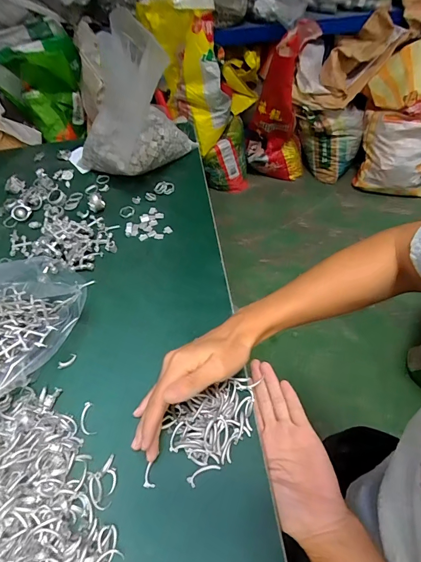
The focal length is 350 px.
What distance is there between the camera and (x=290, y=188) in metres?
1.681

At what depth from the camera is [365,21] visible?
4.783ft

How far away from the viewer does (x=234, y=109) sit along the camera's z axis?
163.7 cm

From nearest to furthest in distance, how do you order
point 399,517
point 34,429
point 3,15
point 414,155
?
point 399,517
point 34,429
point 3,15
point 414,155

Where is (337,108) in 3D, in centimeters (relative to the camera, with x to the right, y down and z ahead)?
(55.3, -74.6, 150.4)

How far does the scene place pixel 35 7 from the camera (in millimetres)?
1254

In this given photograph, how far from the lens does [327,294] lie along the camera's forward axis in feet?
1.197

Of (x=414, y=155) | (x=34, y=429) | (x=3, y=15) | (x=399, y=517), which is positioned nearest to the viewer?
(x=399, y=517)

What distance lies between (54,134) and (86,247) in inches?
43.45

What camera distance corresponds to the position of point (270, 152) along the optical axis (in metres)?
1.607

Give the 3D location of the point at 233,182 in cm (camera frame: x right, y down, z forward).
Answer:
(11.0, -46.3, 165.0)

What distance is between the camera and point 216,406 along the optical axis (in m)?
0.346

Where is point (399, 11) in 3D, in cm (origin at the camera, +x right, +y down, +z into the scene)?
(77.9, -110.8, 141.7)

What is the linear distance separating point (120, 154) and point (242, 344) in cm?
34.9

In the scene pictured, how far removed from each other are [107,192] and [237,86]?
4.097 ft

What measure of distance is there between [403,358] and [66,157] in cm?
101.8

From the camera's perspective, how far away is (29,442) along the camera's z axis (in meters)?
0.342

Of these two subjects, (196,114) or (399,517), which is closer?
(399,517)

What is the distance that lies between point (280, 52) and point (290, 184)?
1.952 feet

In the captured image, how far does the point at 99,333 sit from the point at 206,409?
0.158m

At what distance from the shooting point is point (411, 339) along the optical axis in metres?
1.014

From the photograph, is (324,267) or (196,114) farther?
(196,114)

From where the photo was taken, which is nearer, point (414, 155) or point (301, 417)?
point (301, 417)
